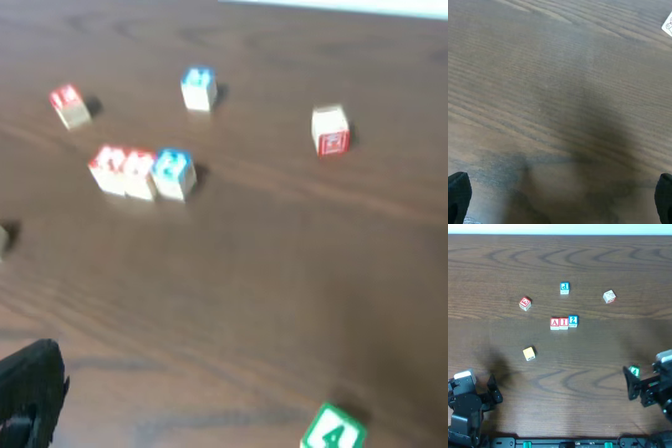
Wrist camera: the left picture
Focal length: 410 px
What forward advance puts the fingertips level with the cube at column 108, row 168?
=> 29.1 cm
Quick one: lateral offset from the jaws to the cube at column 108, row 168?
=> left by 13.7 cm
